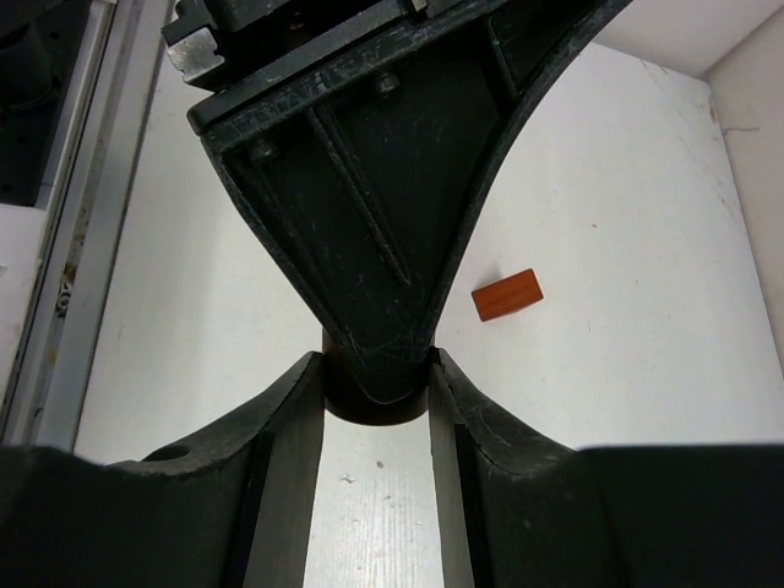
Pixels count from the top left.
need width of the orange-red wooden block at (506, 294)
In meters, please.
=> Somewhere near 0.032 m.
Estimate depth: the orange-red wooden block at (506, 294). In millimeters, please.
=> It's roughly 426 mm from the lens.
